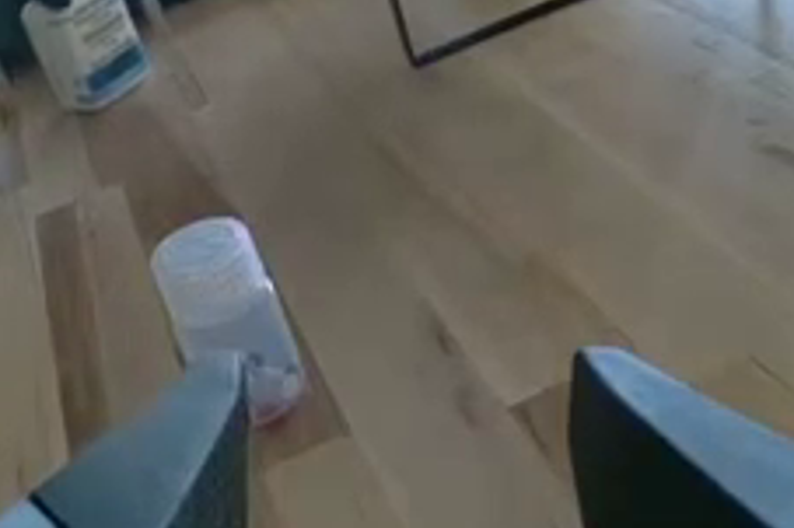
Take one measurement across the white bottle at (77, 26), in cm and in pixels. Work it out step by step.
Physical span ≈ 5.4 cm
Endpoints: (32, 46), (125, 6)
Span in pixels = sqrt((125 - 32)^2 + (46 - 6)^2) = 101 px
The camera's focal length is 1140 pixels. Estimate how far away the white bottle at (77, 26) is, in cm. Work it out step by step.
Distance from the camera = focal length * physical span / span in pixels = 1140 * 5.4 / 101 = 61.0 cm
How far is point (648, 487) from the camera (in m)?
0.086
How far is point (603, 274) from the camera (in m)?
0.378
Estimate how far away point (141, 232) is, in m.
0.493
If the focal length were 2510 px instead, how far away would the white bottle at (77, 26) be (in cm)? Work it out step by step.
Distance from the camera = focal length * physical span / span in pixels = 2510 * 5.4 / 101 = 134.2 cm
